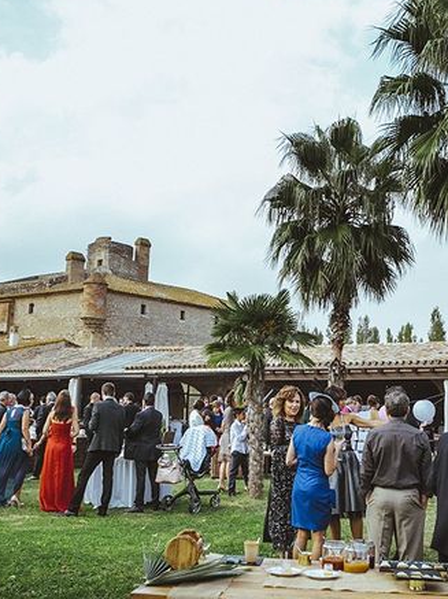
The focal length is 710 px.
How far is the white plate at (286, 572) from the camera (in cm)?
356.1
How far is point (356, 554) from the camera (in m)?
3.703
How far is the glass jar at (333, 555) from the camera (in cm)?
374.8
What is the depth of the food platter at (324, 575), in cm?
348.2
